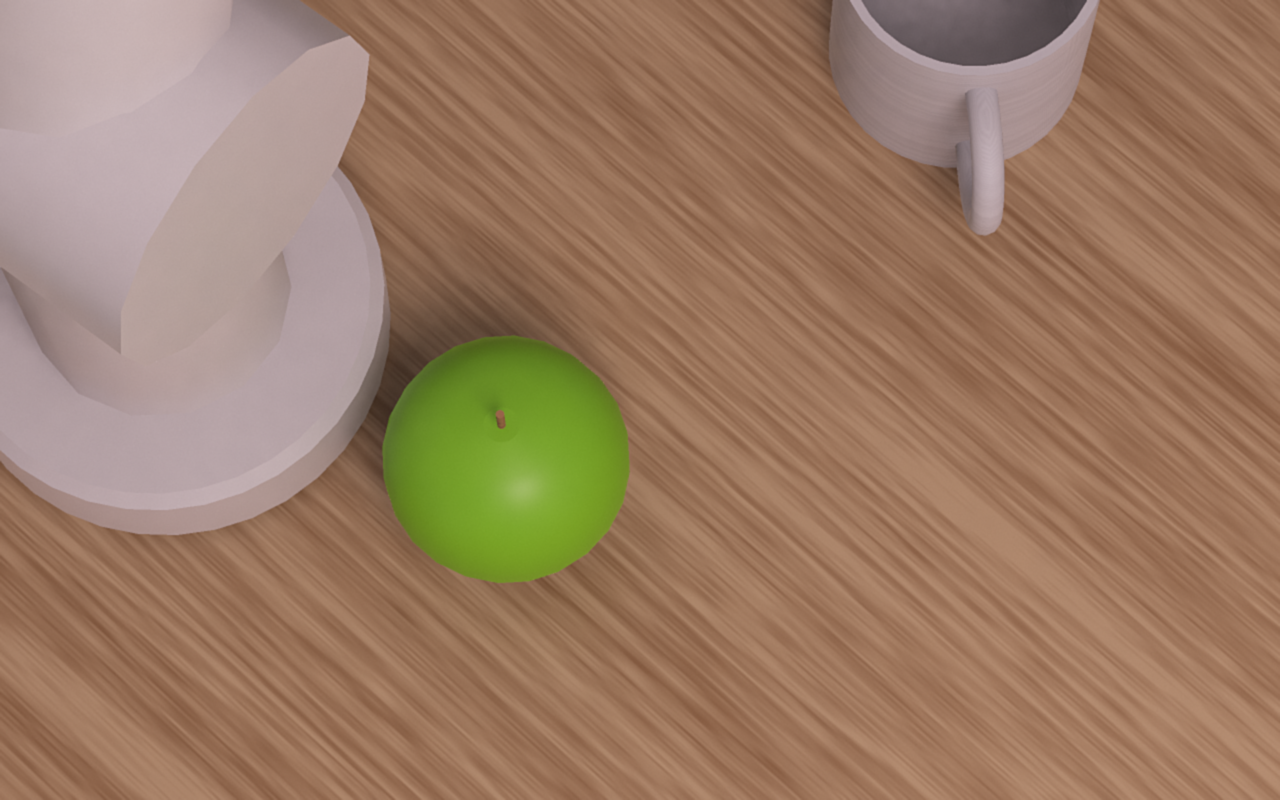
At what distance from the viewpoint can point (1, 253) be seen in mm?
991

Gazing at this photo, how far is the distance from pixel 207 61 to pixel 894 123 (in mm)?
303

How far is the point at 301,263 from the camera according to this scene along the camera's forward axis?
1.171 m

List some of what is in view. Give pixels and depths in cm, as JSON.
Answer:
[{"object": "mug", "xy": [959, 98], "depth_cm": 116.2}]

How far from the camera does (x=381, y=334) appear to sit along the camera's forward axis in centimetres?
117.3

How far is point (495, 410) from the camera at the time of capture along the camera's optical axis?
44.10 inches

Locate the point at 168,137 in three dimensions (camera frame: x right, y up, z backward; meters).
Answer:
(-0.117, 0.065, -0.953)

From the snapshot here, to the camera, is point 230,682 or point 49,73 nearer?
point 49,73

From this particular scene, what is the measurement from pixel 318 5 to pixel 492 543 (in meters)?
0.212

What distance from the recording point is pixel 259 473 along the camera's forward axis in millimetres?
1152

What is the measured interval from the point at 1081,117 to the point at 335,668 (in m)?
0.295

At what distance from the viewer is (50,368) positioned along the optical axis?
1.161m

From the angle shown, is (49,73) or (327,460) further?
(327,460)

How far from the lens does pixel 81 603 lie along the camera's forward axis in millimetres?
1174

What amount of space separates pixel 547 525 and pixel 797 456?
102mm

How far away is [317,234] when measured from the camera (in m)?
1.174

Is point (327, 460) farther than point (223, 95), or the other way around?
point (327, 460)

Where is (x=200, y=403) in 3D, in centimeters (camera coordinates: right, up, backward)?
(-13.2, -0.1, -115.3)
